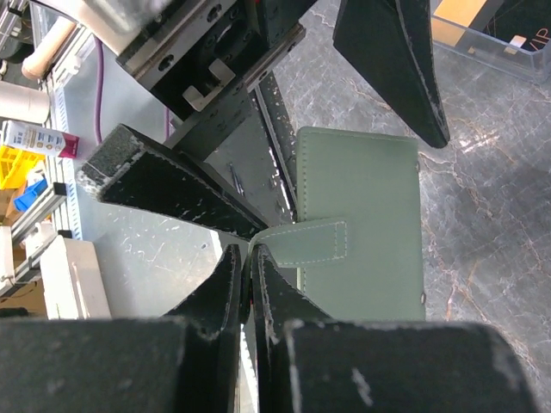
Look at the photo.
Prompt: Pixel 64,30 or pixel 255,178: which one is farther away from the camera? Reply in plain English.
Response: Pixel 64,30 is further.

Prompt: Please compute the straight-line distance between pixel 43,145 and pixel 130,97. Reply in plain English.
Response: Somewhere around 0.211 m.

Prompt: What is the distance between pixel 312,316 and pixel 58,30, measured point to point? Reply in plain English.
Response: Roughly 0.974 m in a straight line.

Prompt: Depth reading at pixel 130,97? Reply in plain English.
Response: Roughly 0.639 m from the viewpoint.

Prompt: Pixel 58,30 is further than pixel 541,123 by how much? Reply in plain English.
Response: Close to 0.506 m.

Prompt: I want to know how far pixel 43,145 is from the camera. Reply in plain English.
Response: Looks like 0.687 m.

